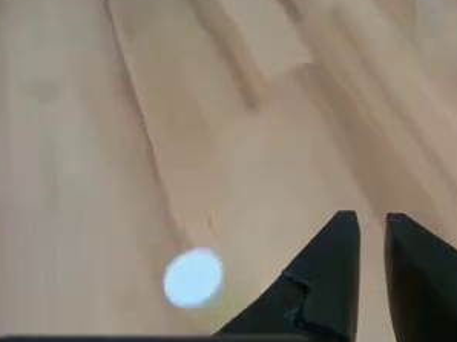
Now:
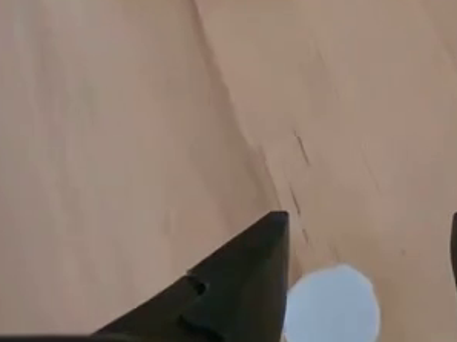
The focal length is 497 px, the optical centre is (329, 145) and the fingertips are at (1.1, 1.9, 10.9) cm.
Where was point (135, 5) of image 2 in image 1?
[112, 150]
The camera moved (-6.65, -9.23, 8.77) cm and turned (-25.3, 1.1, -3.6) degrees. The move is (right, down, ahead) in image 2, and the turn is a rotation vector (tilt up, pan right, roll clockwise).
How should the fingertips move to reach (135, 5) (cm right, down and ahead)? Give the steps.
Match in image 1: (112, 150)
Lens distortion: small
Without the rotation = (112, 150) rotated by (25.3, -1.1, 3.6) degrees = (84, -101)
Parallax in y = -101 - 5 = -106 px
Pixels from centre = -101 - 145 = -246 px
Depth = (focal length × move down - pixels from centre × move ahead) / parallax = (497 × (-9.23) - (-246) × 8.77) / (-106) = (-4587.31 - (-2157.42)) / (-106) = -2429.89 / (-106) = 22.9 cm
Right of the camera = (x - centre x) × depth / focal length = (135 - 329) × 22.9 / 497 = -8.9 cm
Down from the camera = (y - centre y) × depth / focal length = (5 - 145) × 22.9 / 497 = -6.5 cm
From the fingertips = (right, down, depth) - fingertips = (-8.9, -6.5, 22.9) - (1.1, 1.9, 10.9) = (-10.0, -8.4, 12.0) cm
Between the fingers? no
